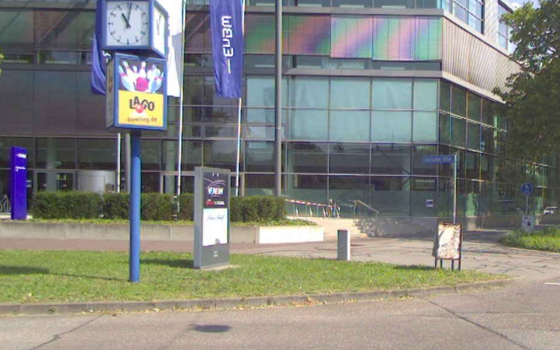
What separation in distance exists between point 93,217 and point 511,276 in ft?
54.2

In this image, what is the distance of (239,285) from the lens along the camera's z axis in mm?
11031

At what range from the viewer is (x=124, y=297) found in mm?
9966

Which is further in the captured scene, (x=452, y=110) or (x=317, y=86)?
(x=452, y=110)

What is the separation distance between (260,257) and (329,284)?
459cm

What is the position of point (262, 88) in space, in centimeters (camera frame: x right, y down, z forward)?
(-132, -664, 4791)

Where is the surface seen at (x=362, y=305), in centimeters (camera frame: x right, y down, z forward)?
(145, 220, 1014)

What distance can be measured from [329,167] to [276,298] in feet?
85.8

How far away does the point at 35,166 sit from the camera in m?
37.8

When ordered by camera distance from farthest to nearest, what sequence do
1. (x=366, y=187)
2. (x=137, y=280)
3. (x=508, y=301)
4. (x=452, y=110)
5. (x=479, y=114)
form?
(x=452, y=110) > (x=479, y=114) > (x=366, y=187) > (x=137, y=280) > (x=508, y=301)

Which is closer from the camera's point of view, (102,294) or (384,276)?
(102,294)

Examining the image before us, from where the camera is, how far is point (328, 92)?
3676 centimetres

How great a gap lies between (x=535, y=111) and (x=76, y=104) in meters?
26.8

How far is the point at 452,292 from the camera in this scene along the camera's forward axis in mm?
11904

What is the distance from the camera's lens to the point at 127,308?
971 cm

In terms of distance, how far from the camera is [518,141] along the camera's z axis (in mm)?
31269

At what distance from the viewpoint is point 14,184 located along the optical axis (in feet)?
84.5

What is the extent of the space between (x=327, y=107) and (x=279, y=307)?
1088 inches

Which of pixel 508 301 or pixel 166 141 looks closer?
pixel 508 301

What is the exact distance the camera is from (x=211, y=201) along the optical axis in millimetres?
14902

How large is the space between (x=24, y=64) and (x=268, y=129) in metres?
15.4

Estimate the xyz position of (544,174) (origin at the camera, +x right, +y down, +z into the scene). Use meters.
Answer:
(35.42, -0.11, 75.97)

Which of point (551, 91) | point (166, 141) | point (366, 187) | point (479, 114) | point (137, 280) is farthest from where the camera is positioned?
point (479, 114)
